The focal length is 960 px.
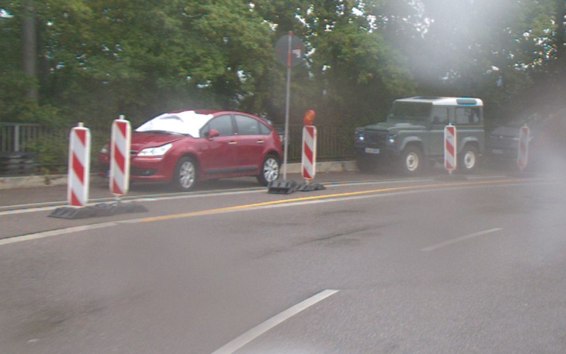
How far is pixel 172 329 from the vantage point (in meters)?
7.07

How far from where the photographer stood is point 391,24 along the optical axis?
30.0 m

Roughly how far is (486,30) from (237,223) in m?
17.7

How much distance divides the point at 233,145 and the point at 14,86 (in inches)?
208

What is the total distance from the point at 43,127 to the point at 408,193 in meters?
8.10

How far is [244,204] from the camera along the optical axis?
16618 mm

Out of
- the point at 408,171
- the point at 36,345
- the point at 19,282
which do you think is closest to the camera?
the point at 36,345

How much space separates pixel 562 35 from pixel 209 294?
29690mm

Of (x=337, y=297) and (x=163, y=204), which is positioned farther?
(x=163, y=204)

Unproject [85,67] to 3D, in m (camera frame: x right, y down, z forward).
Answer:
(-4.42, -2.36, 22.00)

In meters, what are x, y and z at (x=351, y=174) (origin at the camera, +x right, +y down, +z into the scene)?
(1.81, -0.06, 25.21)

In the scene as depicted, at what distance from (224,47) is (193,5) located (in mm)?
1981

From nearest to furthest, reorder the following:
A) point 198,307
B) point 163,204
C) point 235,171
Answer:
1. point 198,307
2. point 163,204
3. point 235,171

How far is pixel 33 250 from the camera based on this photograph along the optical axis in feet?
34.4

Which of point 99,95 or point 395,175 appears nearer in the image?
point 99,95

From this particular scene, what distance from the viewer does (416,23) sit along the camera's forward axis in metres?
28.5

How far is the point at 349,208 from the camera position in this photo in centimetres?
1650

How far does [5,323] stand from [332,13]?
28.9 meters

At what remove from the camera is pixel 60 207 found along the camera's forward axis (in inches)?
590

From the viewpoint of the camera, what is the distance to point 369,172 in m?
25.6

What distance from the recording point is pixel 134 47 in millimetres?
22376

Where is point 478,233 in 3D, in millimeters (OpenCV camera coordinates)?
(2768, 762, 13495)

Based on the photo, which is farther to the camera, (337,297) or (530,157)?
(530,157)
